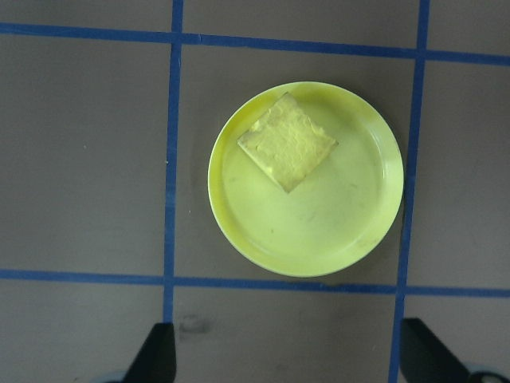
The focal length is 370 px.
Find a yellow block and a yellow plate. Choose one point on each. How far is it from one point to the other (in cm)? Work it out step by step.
Yellow block: at (286, 142), depth: about 33.2 cm
Yellow plate: at (335, 220), depth: about 36.2 cm
Difference across the image: about 8.8 cm
Depth difference = 36.2 - 33.2 = 3.0 cm
Distance = sqrt(difference across the image^2 + depth difference^2) = sqrt(8.8^2 + 3.0^2) = 9.3 cm
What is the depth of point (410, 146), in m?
0.362
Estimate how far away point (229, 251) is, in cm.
36.6
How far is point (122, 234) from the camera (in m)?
0.361
